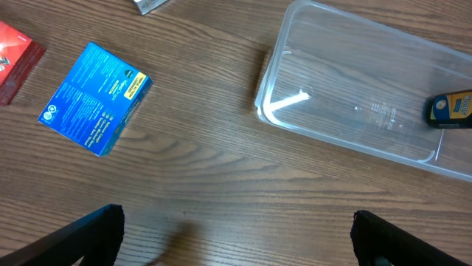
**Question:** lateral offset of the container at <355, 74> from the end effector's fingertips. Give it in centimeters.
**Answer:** 17.5 cm right, approximately.

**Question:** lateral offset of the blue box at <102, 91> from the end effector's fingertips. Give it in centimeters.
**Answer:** 15.8 cm left, approximately.

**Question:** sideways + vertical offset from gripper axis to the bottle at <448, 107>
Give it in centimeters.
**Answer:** To center the bottle at <448, 107> on the tool axis, the gripper moves 29.5 cm right and 4.1 cm down.

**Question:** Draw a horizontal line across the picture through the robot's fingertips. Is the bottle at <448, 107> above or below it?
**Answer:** The bottle at <448, 107> appears above the robot's fingertips in the picture.

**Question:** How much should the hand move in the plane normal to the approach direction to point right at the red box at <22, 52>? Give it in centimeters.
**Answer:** The gripper should go 24.4 cm left and 3.7 cm up.

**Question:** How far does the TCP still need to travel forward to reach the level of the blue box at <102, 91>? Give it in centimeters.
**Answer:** The blue box at <102, 91>: 20.3 cm.

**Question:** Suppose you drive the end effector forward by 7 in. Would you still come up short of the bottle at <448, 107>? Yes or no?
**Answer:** Yes

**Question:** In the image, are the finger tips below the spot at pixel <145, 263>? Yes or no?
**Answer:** No.

